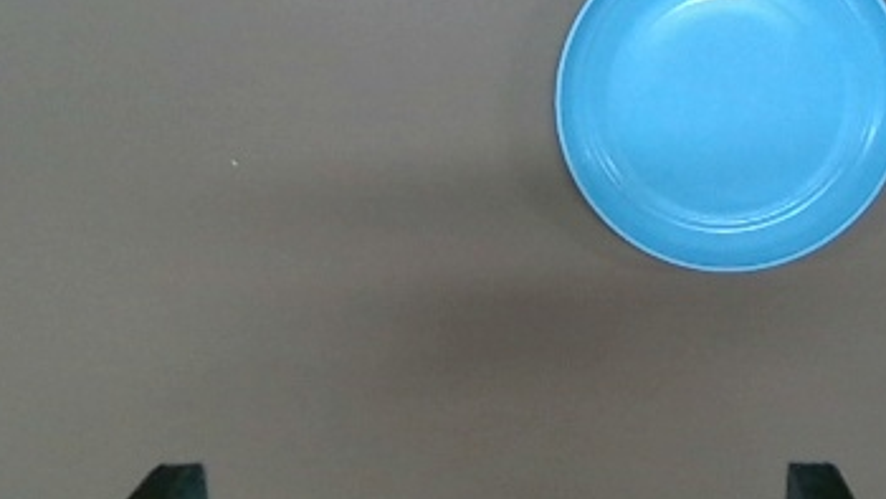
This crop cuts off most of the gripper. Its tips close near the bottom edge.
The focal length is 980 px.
Sighting down the gripper, is the blue plate located at (732, 92) within 5 centimeters of that line? No
What's the along-axis gap between the gripper tips and the blue plate located at (732, 92)? 40.5 centimeters
